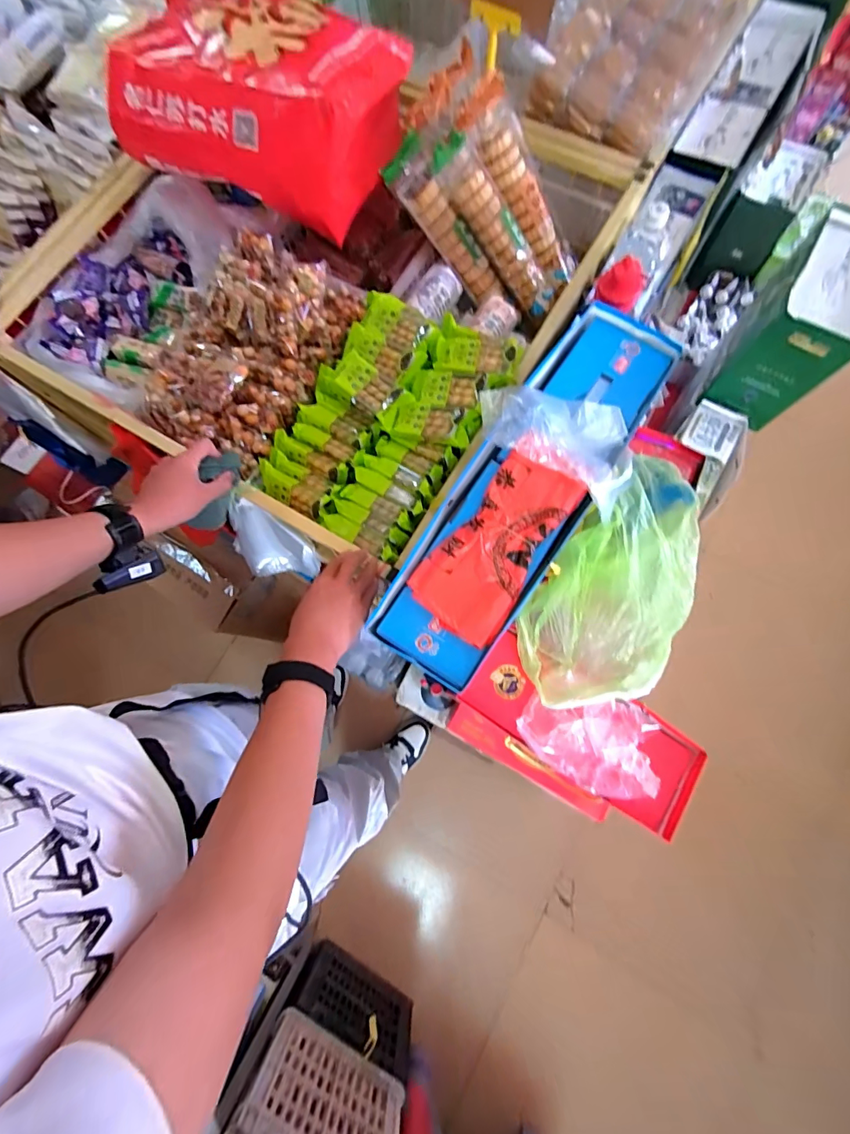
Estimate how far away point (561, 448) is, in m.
0.547
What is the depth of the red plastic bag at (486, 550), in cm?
53.7
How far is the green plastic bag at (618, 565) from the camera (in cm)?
65.0
